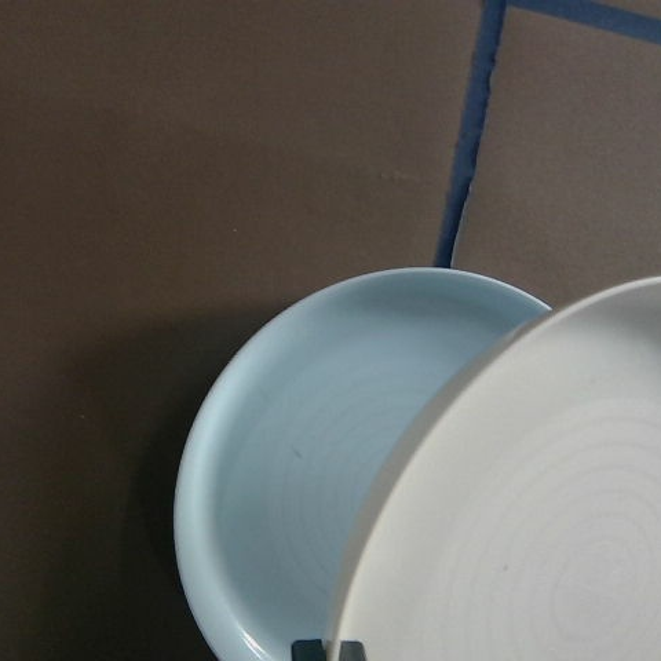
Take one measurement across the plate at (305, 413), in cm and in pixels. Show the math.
True size: about 15.5 cm
Opposite edges: (195, 616), (434, 269)
Size in pixels = sqrt((434 - 195)^2 + (616 - 269)^2) = 421 px
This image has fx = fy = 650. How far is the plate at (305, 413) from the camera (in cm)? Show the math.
Depth = focal length * true size / size in pixels = 650 * 15.5 / 421 = 23.9 cm
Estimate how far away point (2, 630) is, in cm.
25.6
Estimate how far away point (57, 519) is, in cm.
25.5
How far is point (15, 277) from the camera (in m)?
0.247
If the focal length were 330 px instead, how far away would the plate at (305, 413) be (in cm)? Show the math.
Depth = focal length * true size / size in pixels = 330 * 15.5 / 421 = 12.1 cm
